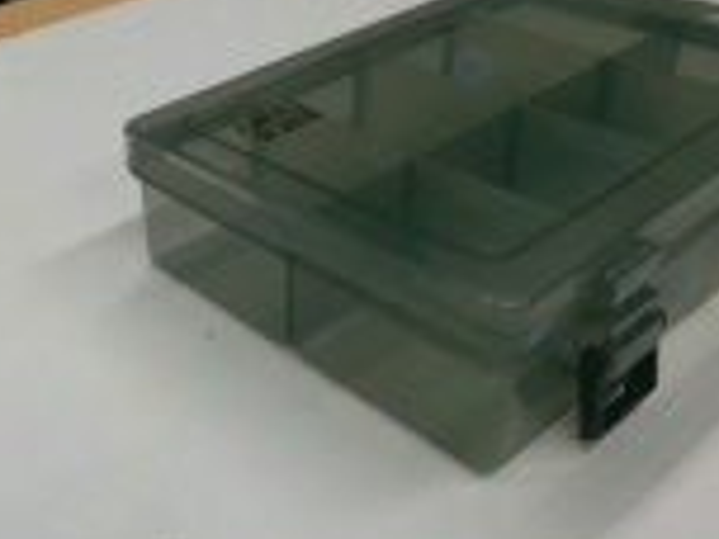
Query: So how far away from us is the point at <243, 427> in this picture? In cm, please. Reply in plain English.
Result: Somewhere near 25.5 centimeters.
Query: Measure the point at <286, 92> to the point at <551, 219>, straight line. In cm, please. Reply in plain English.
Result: roughly 10.6 centimeters
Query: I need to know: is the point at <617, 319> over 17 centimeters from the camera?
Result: yes
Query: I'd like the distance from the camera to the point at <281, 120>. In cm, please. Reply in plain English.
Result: Approximately 29.8 centimeters.
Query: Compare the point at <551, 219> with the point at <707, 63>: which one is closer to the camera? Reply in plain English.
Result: The point at <551, 219> is closer.
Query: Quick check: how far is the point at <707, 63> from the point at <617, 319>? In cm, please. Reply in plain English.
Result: About 16.2 centimeters apart.
